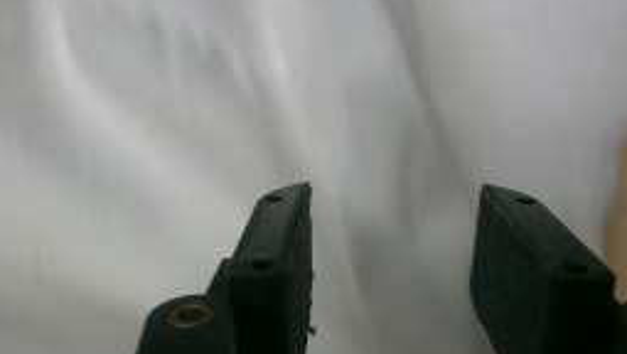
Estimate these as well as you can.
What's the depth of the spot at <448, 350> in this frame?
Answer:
Roughly 13.5 centimeters.
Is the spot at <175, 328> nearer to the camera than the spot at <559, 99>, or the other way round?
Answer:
The spot at <175, 328>.
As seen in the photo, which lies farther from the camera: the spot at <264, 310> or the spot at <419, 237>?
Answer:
The spot at <419, 237>.
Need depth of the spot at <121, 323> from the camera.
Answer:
Roughly 16.3 centimeters.
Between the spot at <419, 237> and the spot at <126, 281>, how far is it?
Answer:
Roughly 9.2 centimeters.
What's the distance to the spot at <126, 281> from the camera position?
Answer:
Roughly 17.0 centimeters.
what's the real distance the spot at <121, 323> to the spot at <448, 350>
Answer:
Roughly 9.8 centimeters.
